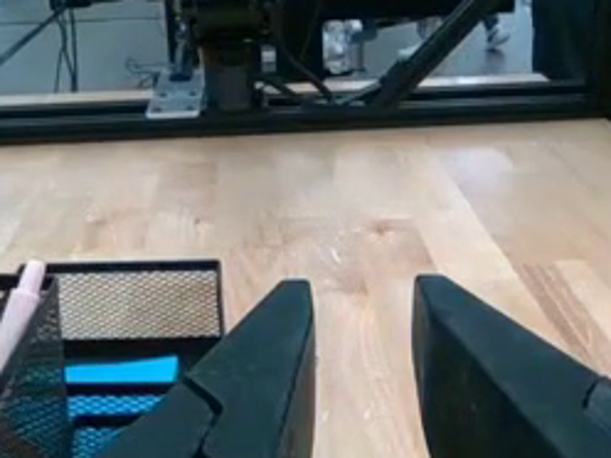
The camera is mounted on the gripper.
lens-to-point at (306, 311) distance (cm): 9.5
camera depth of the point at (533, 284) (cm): 48.4
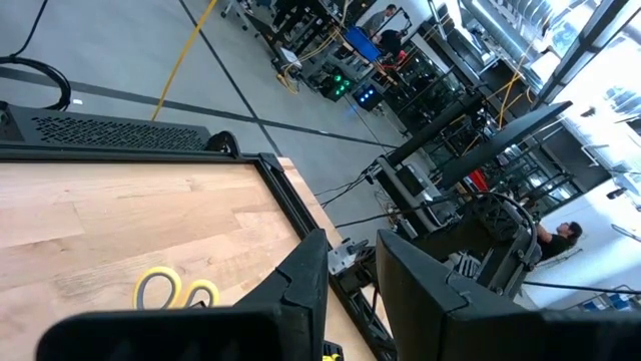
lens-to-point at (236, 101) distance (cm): 292.7
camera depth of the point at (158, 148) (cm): 57.6
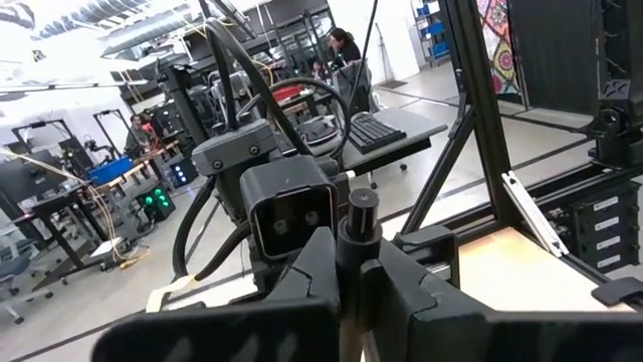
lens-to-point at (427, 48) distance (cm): 546.4
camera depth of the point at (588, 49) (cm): 254.3
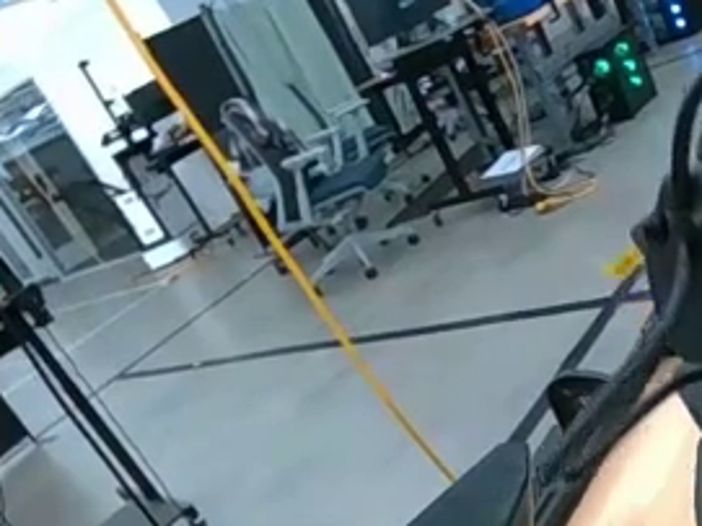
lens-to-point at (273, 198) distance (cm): 493.2
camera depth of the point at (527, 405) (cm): 256.6
